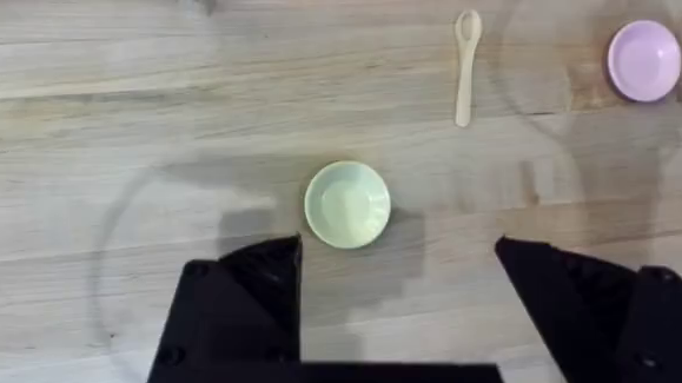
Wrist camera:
### gripper aperture needed for the yellow-green dish, in cm? Leave out the unit.
8.2

### How far does the yellow-green dish lie from the point of view of this shot, in cm? Leave out the unit.
39.8

